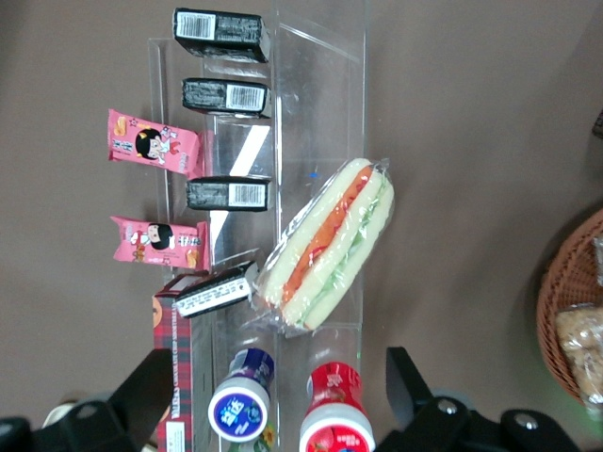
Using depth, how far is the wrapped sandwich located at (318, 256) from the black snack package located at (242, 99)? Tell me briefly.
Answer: 159 mm
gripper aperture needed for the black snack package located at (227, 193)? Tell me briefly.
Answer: Somewhere near 30 mm.
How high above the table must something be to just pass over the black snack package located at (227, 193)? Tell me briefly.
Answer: Its top is 146 mm up.
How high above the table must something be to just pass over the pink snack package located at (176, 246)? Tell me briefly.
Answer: Its top is 69 mm up.
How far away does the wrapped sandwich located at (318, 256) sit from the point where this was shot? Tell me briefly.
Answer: Roughly 240 mm from the viewpoint.
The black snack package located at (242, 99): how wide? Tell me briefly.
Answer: Probably around 28 mm.
